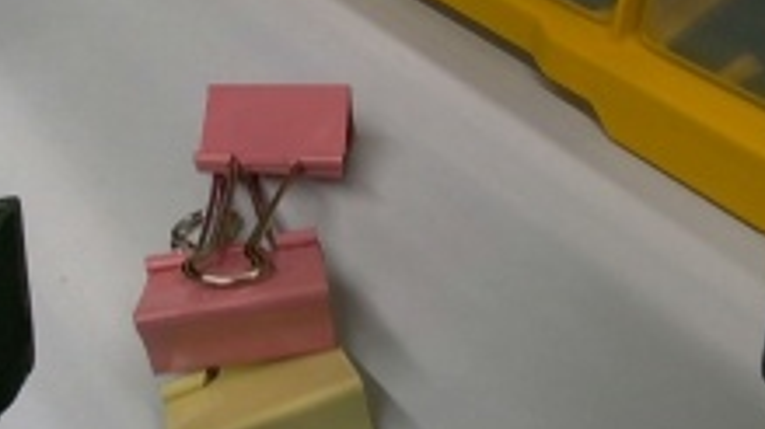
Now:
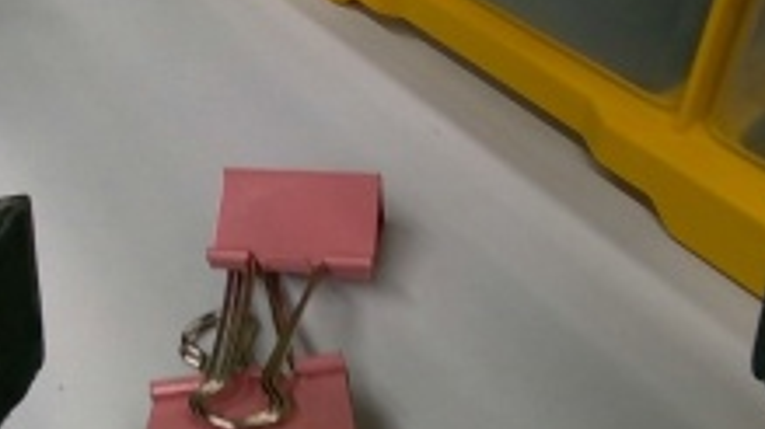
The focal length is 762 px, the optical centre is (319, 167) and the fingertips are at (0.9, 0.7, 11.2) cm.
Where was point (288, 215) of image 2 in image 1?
[266, 122]
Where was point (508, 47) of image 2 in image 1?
out of view
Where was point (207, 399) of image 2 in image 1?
[198, 262]
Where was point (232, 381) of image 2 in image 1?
[218, 252]
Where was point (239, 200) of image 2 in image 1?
[222, 112]
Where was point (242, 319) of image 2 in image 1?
[226, 213]
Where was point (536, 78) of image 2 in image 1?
[490, 5]
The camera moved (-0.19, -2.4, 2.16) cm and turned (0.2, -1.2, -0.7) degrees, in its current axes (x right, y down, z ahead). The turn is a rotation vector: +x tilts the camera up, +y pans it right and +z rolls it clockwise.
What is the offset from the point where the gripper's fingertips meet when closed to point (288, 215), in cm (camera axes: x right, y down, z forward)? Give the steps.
Same point in image 1: (266, 122)
Lens distortion: small
With the camera's turn undone = (266, 122) rotated by (-0.2, 1.2, 0.7) degrees = (283, 124)
Disparity in y = 124 - 215 = -91 px
Pixels from centre = 124 - 167 = -43 px
Depth = (focal length · move down - pixels from centre · move ahead) / disparity = (762 · (-2.4) - (-43) · 2.16) / (-91) = (-1828.8 - (-92.88)) / (-91) = -1735.92 / (-91) = 19.1 cm
Right of the camera = (x - centre x) · depth / focal length = (288 - 319) · 19.1 / 762 = -0.8 cm
Down from the camera = (y - centre y) · depth / focal length = (215 - 167) · 19.1 / 762 = 1.2 cm
From the fingertips = (right, down, depth) - fingertips = (-0.8, 1.2, 19.1) - (0.9, 0.7, 11.2) = (-1.7, 0.5, 7.9) cm
Between the fingers? no
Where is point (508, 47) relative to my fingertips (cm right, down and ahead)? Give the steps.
Same point in image 1: out of view, so can't triangulate
Depth by eye ≈ 21.7 cm
Right of the camera = (x - centre x) · depth / focal length = (508 - 319) · 21.7 / 762 = 5.4 cm
Down from the camera = (y - centre y) · depth / focal length = (47 - 167) · 21.7 / 762 = -3.4 cm
From the fingertips = (right, down, depth) - fingertips = (5.4, -3.4, 21.7) - (0.9, 0.7, 11.2) = (4.5, -4.1, 10.5) cm
Between the fingers? no
